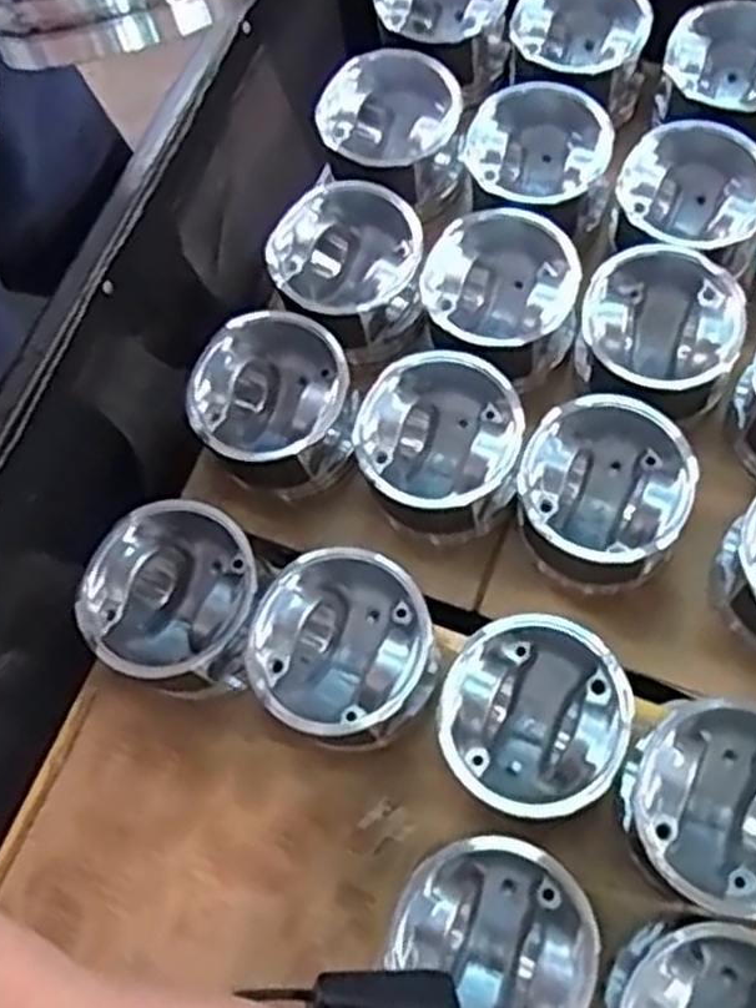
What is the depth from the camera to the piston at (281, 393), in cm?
68.3
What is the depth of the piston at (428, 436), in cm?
66.6
